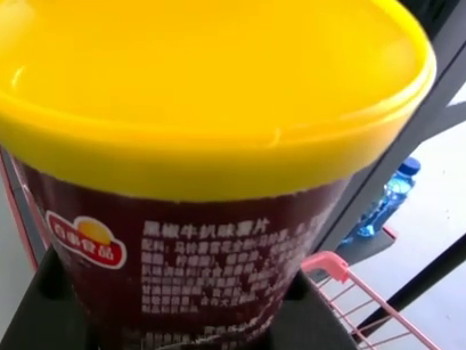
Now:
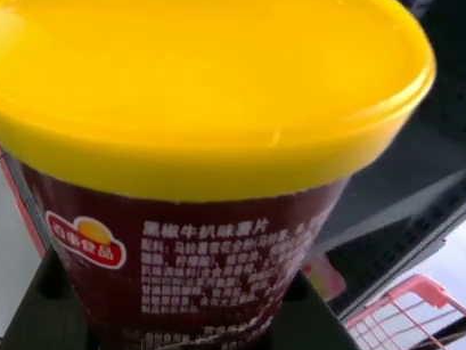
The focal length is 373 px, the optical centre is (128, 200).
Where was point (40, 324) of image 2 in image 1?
on the gripper
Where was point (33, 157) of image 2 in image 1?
on the gripper
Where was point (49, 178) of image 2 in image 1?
on the gripper
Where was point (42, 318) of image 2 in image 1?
on the gripper
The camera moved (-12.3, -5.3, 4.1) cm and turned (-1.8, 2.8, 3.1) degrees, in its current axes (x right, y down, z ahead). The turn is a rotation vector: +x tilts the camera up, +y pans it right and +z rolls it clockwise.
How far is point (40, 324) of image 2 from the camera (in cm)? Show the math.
In image 1: it moves with the camera, so can't triangulate
Depth by eye ≈ 8.0 cm
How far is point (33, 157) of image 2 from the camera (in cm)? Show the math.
In image 1: it moves with the camera, so can't triangulate
Depth by eye ≈ 4.7 cm
